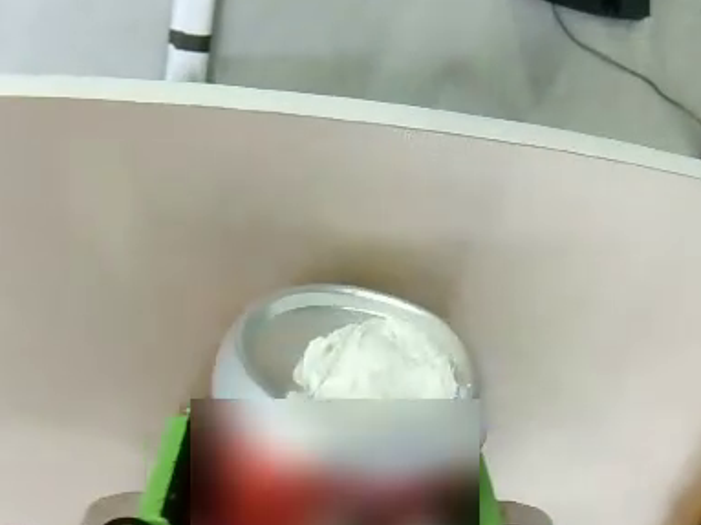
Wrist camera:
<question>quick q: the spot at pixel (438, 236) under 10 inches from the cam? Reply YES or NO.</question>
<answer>YES.</answer>
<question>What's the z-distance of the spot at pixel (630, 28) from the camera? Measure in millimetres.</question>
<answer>Around 960 millimetres.</answer>
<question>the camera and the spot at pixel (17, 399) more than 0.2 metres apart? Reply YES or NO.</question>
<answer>NO.</answer>
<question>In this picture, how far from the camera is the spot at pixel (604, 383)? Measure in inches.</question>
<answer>Around 6.4 inches.</answer>
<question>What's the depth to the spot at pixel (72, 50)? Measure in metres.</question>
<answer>Around 0.894 metres.</answer>
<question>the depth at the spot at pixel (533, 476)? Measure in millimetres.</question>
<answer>Around 177 millimetres.</answer>
